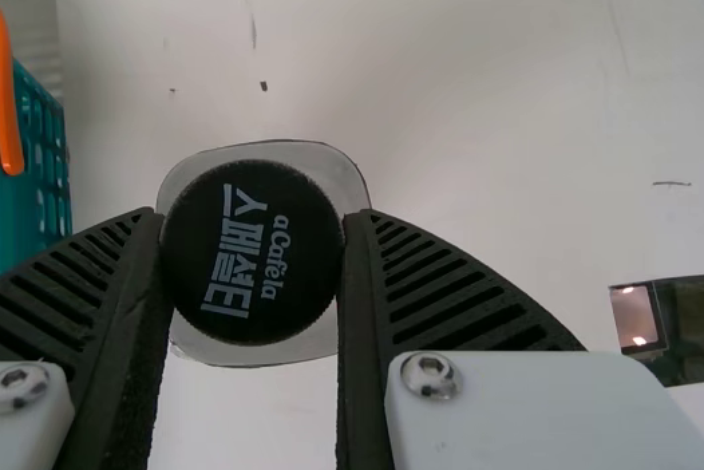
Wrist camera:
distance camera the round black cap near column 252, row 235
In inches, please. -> Roughly 4 inches.
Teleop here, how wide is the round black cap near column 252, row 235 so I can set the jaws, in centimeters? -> Around 4 centimeters, I'd say.
